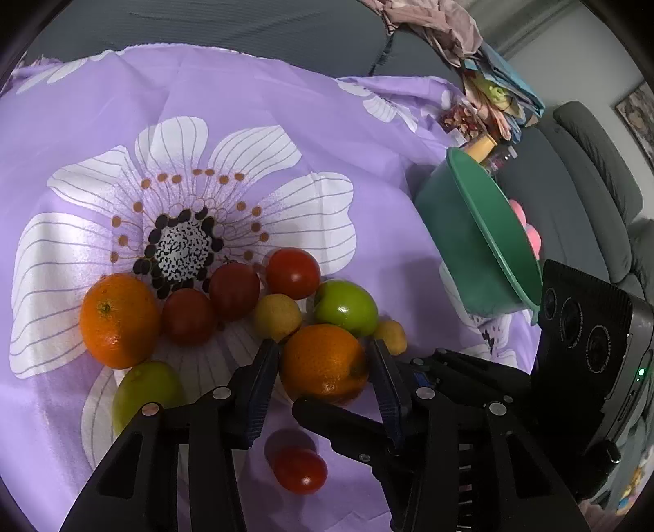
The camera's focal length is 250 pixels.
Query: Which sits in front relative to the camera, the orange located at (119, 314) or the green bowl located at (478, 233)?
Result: The orange
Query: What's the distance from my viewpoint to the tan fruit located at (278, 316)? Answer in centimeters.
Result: 12.1 cm
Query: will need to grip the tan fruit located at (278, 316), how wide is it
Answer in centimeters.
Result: 2.5 cm
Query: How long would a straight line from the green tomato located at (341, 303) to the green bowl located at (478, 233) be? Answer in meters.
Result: 0.124 m
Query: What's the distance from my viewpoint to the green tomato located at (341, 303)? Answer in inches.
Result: 5.4 in
